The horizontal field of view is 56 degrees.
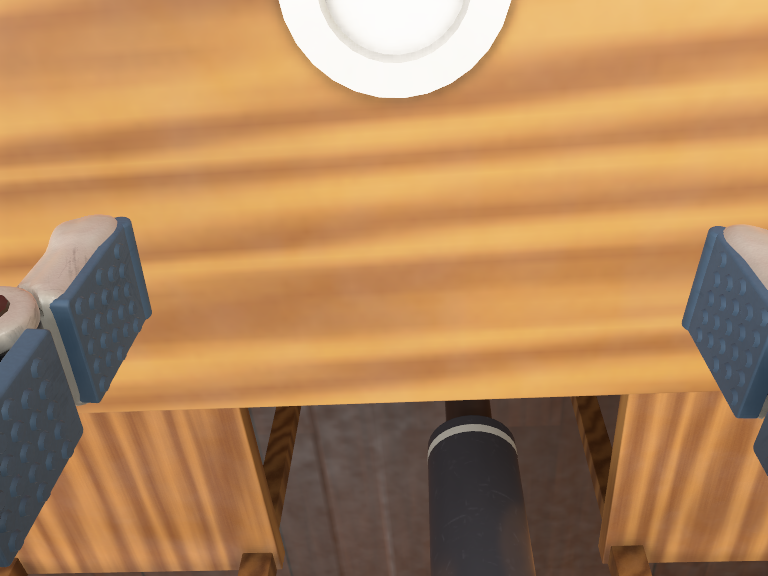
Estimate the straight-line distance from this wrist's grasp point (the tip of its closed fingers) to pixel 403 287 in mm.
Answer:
271

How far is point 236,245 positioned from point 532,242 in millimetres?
163

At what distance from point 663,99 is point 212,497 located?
80.9 centimetres

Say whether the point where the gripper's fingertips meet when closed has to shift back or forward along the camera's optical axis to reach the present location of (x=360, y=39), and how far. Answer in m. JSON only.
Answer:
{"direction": "forward", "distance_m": 0.190}

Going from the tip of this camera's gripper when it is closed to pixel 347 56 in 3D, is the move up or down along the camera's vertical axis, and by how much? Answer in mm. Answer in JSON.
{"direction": "up", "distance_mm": 102}

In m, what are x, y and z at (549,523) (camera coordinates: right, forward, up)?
(0.391, 1.698, -0.556)

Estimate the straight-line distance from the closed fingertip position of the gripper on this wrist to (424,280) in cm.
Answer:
26.8

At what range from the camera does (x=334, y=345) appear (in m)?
0.44

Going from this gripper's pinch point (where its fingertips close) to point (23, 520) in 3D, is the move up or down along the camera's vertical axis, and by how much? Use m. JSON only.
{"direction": "down", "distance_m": 0.037}

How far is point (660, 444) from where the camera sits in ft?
2.88

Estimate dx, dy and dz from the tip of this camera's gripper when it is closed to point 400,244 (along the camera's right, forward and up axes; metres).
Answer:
(0.003, 0.254, 0.020)

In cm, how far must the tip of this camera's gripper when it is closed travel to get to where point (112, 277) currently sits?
5.5

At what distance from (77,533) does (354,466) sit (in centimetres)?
69.6

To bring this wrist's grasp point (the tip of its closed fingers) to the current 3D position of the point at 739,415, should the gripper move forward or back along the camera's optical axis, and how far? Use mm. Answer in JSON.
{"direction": "back", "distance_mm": 20}

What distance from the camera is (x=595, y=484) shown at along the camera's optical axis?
109.8 cm

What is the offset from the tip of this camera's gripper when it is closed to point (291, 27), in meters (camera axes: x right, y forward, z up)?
(-0.048, 0.186, 0.114)

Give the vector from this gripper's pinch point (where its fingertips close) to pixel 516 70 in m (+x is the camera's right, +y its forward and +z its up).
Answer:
(0.056, 0.198, 0.098)

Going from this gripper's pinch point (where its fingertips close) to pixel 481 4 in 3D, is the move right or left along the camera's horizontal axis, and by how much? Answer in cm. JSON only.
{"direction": "right", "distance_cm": 3.7}

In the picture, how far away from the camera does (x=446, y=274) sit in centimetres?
40.5

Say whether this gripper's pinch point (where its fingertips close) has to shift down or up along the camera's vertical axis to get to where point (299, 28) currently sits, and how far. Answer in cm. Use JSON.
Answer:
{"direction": "up", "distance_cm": 11.3}
